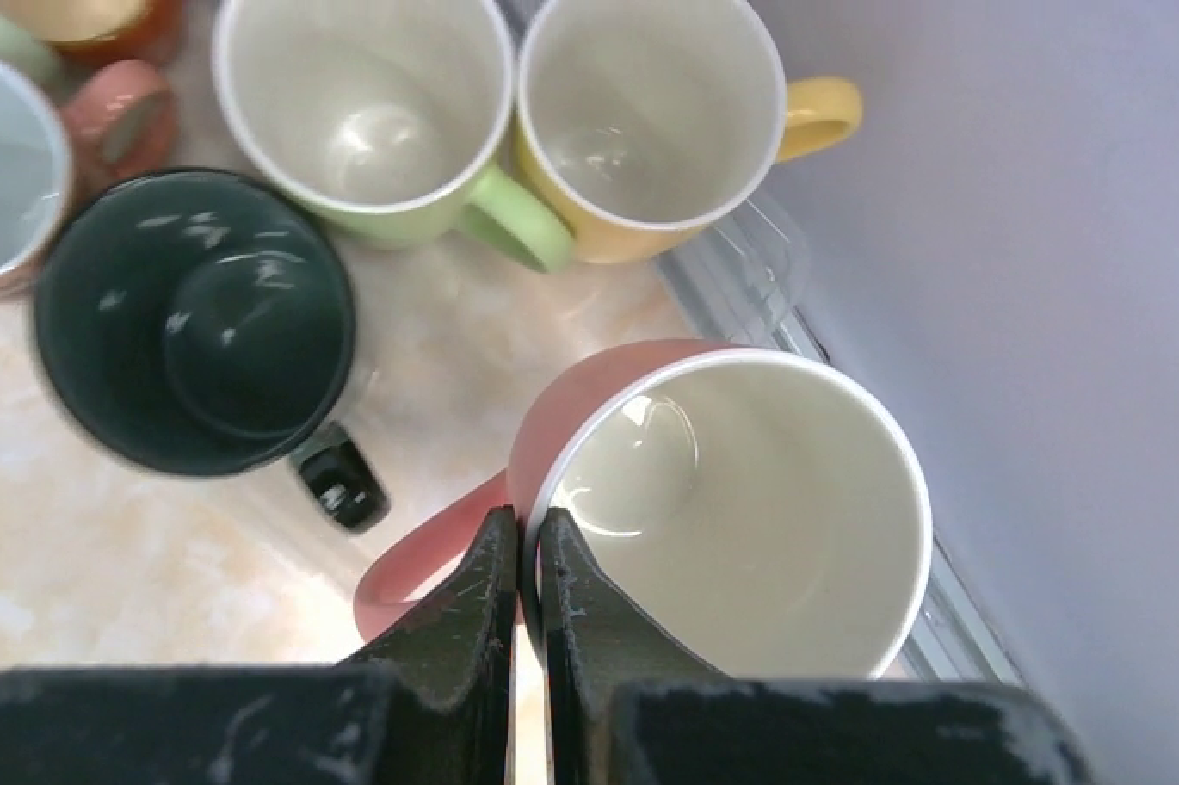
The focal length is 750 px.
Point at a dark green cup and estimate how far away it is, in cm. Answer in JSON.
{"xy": [191, 302], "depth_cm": 28.8}
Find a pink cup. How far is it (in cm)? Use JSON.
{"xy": [723, 460], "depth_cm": 19.0}
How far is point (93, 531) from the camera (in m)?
0.293
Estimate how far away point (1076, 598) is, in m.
0.301
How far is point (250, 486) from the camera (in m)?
0.301
